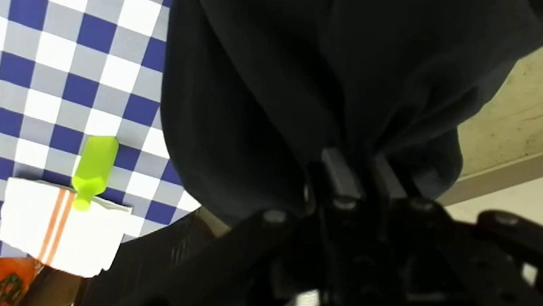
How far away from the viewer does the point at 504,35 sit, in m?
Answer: 0.162 metres
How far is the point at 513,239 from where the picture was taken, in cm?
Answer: 11.6 centimetres
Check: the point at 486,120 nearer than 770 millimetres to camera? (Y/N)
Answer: N
